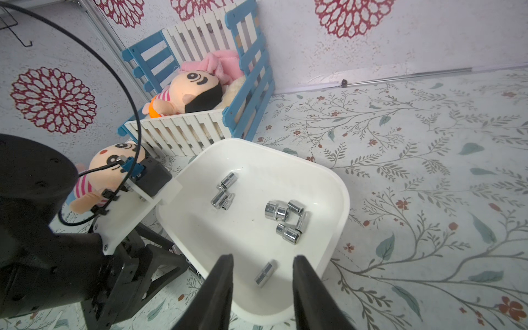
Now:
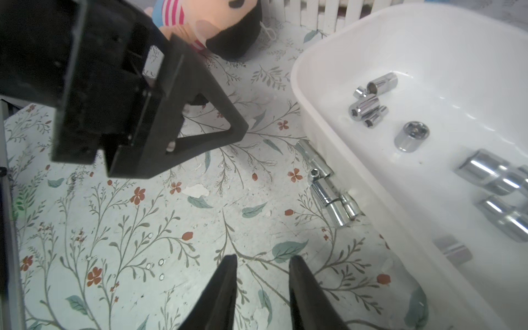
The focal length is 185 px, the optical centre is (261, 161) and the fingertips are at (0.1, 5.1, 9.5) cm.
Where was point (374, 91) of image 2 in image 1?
[225, 186]
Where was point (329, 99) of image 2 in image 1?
[197, 203]
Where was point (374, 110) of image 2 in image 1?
[224, 199]
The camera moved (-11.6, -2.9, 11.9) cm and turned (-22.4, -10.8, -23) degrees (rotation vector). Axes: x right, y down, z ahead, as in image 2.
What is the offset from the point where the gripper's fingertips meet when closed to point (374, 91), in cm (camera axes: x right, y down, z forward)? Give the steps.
In image 1: (225, 186)
Lens distortion: small
With the camera's turn undone = (225, 186) rotated by (22.4, 10.8, 23) degrees = (267, 105)
Shift in x = 267 − 374 = -107 px
Pixels from centre = 267 − 261 = 6 px
Depth = (focal length × move right − pixels from centre × move ahead) ÷ shift = (185 × (-11.6) − 6 × 11.9) ÷ (-107) = (-2146 − 71.4) ÷ (-107) = -2217.4 ÷ (-107) = 20.7 cm
Right of the camera ≈ 12.8 cm
Down from the camera ≈ -7.4 cm
Offset = (right, down, depth) − fingertips = (12.8, -7.4, 20.7) − (0.1, 5.1, 9.5) = (12.7, -12.5, 11.2) cm
Is that point where the fingertips would close? no
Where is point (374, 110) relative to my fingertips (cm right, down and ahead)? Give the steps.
In image 1: (224, 199)
Lens distortion: small
With the camera's turn undone = (224, 199) rotated by (22.4, 10.8, 23) degrees = (261, 117)
Shift in x = 261 − 374 = -113 px
Pixels from centre = 261 − 261 = 0 px
Depth = (focal length × move right − pixels from centre × move ahead) ÷ shift = (185 × (-11.6) − 0 × 11.9) ÷ (-113) = (-2146 − 0) ÷ (-113) = -2146 ÷ (-113) = 19.0 cm
Right of the camera ≈ 11.7 cm
Down from the camera ≈ -4.9 cm
Offset = (right, down, depth) − fingertips = (11.7, -4.9, 19.0) − (0.1, 5.1, 9.5) = (11.6, -10.0, 9.5) cm
Is that point where the fingertips would close? no
